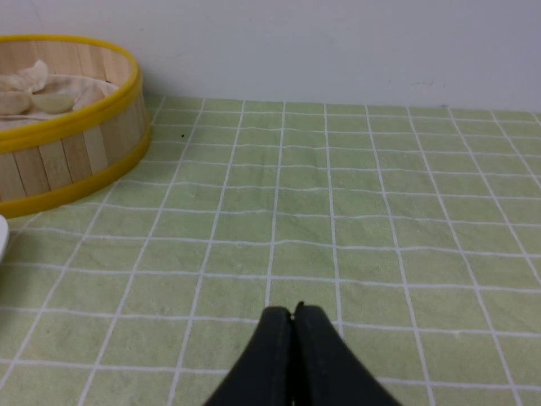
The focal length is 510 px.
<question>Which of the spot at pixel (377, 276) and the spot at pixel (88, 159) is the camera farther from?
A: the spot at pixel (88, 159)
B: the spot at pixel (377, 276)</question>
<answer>A: the spot at pixel (88, 159)</answer>
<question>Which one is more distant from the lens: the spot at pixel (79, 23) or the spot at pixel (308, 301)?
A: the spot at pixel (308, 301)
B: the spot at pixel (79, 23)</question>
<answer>B: the spot at pixel (79, 23)</answer>
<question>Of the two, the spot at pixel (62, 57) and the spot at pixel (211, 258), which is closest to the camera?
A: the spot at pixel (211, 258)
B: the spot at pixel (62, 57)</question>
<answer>A: the spot at pixel (211, 258)</answer>
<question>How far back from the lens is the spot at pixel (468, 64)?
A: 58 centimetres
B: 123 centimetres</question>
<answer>A: 58 centimetres</answer>
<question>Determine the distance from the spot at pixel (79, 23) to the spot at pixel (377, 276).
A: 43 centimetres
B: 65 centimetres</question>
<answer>A: 43 centimetres</answer>
